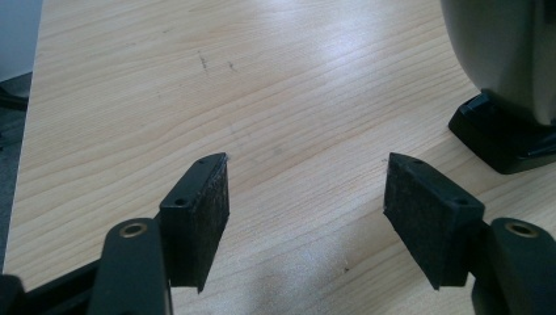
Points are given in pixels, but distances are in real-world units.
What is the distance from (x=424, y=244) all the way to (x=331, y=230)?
70 mm

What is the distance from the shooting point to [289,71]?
0.230 metres

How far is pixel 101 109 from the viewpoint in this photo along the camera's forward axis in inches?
8.98

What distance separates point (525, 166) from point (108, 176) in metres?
0.248

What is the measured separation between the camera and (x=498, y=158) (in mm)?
154

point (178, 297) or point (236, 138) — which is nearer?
point (178, 297)

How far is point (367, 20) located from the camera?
0.261 metres

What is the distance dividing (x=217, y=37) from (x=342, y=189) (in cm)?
19.6

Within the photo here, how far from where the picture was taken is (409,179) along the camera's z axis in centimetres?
9.0

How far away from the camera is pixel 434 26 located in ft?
0.802

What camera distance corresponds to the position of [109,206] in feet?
0.571

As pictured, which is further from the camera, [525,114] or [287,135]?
[287,135]

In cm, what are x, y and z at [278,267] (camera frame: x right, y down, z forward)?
(0.0, 5.5, 14.2)

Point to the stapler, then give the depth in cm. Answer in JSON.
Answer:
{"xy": [505, 99], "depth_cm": 11.0}

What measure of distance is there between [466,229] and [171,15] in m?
0.336

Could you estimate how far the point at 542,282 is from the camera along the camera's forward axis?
0.050 m

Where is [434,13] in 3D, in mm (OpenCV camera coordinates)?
(141, -130, 256)

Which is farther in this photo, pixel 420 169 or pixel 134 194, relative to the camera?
pixel 134 194
